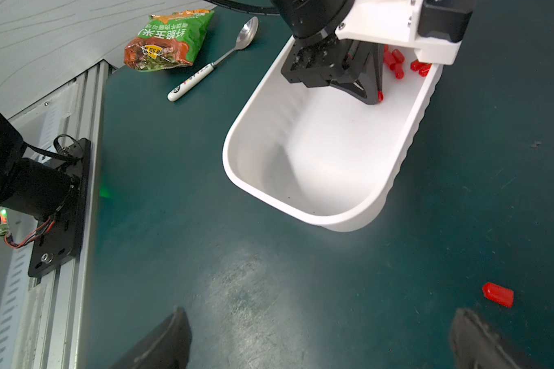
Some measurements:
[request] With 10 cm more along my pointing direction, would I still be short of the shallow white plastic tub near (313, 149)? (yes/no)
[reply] Yes.
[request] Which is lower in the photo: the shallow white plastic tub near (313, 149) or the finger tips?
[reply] The finger tips.
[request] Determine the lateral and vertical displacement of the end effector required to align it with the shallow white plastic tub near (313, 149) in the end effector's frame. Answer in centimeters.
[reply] Left by 0.4 cm, down by 3.2 cm.
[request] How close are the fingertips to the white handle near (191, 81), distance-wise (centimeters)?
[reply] 44.6 cm.
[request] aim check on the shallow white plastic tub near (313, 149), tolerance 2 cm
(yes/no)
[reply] No.
